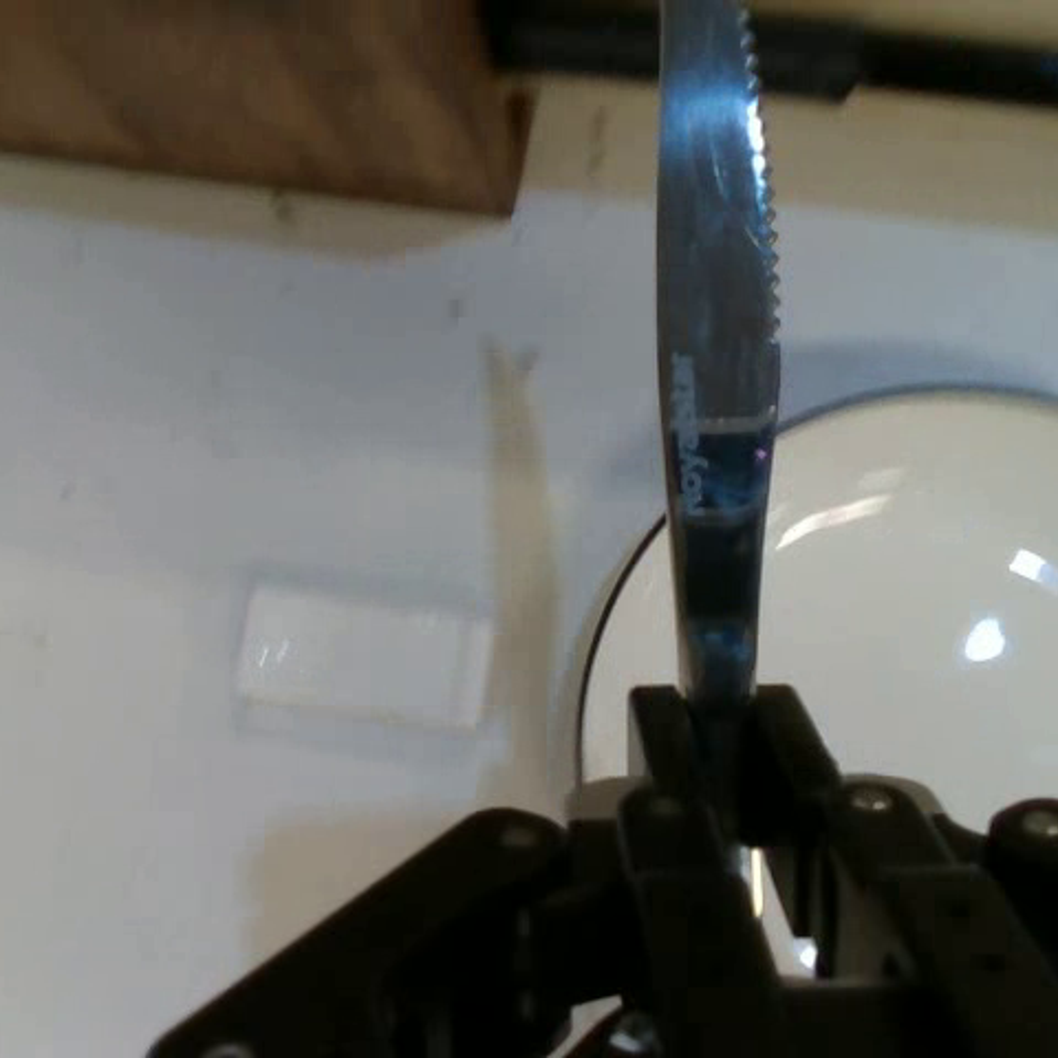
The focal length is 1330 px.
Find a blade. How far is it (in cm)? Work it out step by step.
Location: (719, 353)
Endpoints: (659, 358), (775, 353)
Apparent size = √((775 − 659)² + (358 − 353)²) = 116 px
Physical size ≈ 1.3 cm
Distance from the camera = focal length × physical size ÷ apparent size = 1330 × 1.3 ÷ 116 = 14.9 cm
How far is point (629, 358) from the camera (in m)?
0.385
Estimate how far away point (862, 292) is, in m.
0.376
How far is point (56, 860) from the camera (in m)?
0.398
